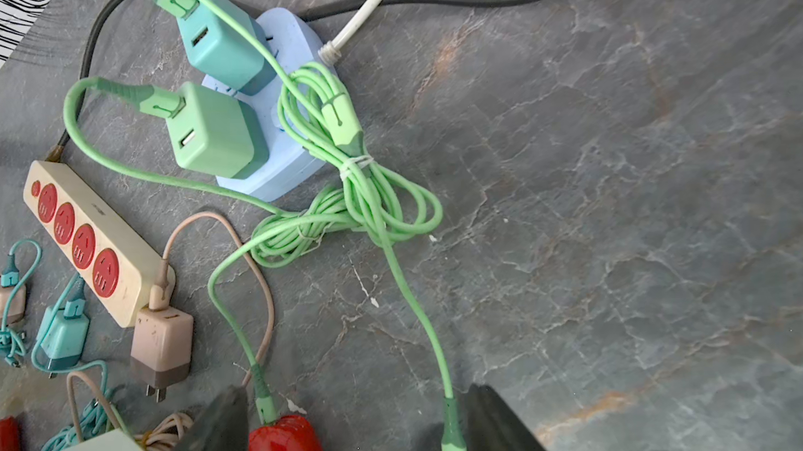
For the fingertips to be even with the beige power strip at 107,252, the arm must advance 18.5 centimeters.
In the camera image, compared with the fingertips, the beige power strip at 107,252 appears higher.
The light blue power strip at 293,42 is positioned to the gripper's left.
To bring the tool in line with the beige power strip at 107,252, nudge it left.
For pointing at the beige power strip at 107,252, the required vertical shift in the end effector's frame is down.
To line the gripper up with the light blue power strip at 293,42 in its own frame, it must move 6.5 centimeters up.
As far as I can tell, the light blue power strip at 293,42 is 22.2 centimeters from the camera.
